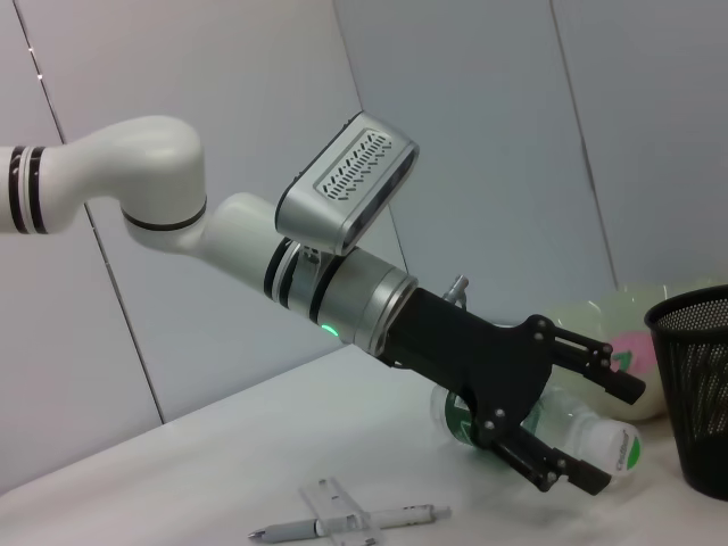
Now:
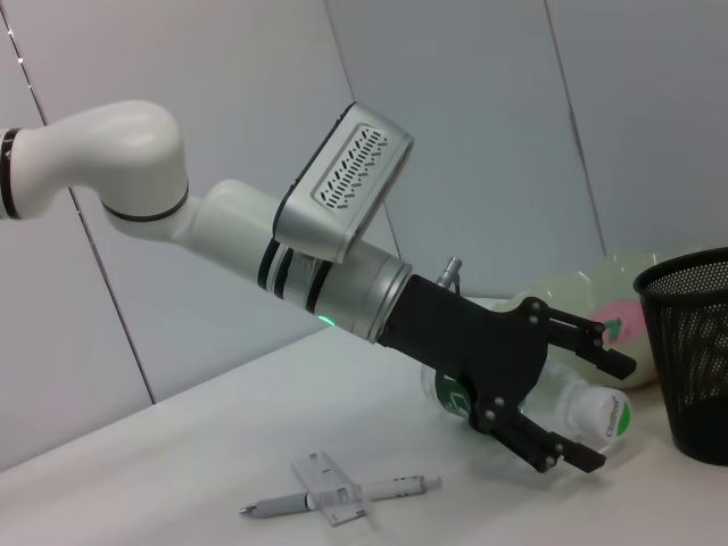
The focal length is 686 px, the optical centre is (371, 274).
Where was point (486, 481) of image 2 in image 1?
[495, 512]
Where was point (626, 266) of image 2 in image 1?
[636, 297]
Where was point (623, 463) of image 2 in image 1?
[632, 497]
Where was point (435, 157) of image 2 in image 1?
[446, 184]
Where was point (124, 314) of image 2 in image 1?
[136, 333]
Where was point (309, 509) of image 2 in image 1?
[318, 535]
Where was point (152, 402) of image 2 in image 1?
[162, 421]
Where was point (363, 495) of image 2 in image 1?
[372, 523]
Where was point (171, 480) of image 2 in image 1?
[179, 501]
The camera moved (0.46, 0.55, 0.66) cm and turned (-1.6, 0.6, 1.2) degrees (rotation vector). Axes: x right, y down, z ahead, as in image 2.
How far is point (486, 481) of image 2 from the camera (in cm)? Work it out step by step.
Match in image 1: (495, 512)
Lens distortion: small
Without the rotation = (495, 512) rotated by (1.6, -0.6, -1.2) degrees = (491, 488)
Parallax in y = 488 - 481 = 7 px, too small to triangulate
Depth ≈ 44.6 cm
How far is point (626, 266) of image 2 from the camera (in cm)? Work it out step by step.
Match in image 1: (636, 297)
Lens distortion: small
Without the rotation = (636, 297) rotated by (1.6, -0.6, -1.2) degrees = (628, 272)
Parallax in y = 272 - 266 = 6 px, too small to triangulate
Depth ≈ 63.5 cm
